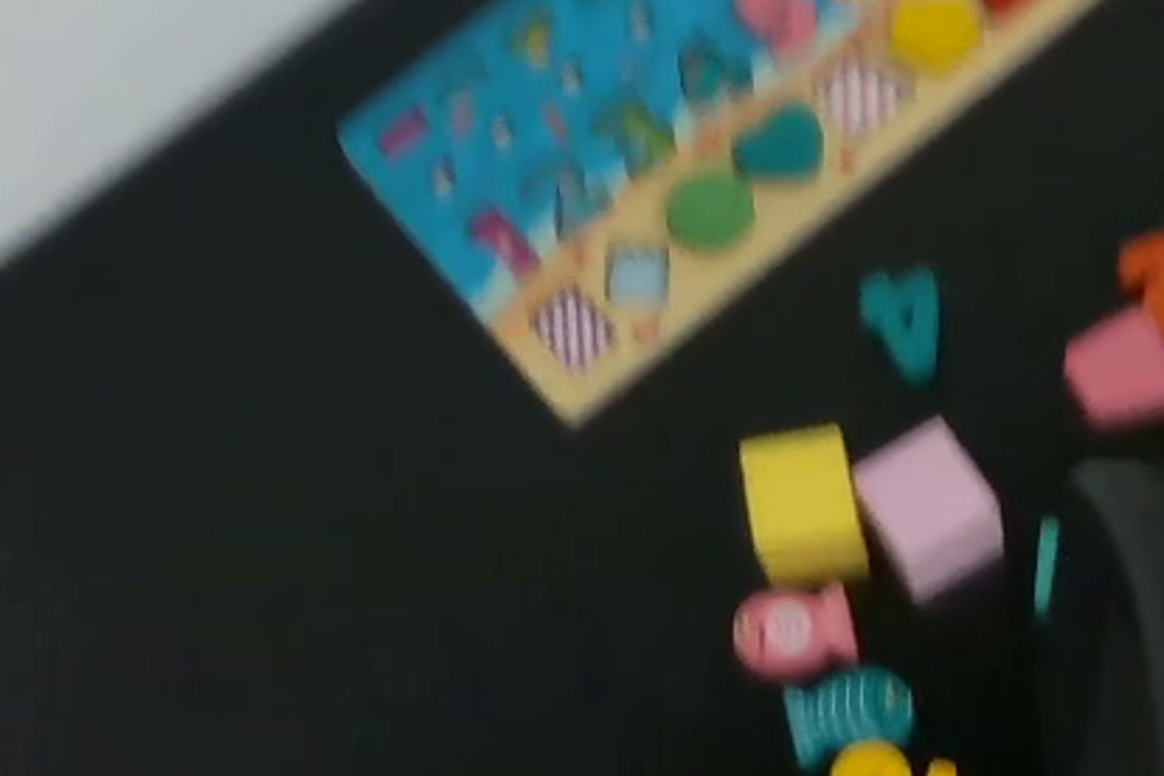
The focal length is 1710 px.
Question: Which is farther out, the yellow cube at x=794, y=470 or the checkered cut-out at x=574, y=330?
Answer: the checkered cut-out

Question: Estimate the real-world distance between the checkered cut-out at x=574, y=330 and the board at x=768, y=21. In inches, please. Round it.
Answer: 7 in

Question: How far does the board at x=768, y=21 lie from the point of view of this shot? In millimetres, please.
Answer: 760 mm

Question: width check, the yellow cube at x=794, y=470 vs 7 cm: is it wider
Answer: no

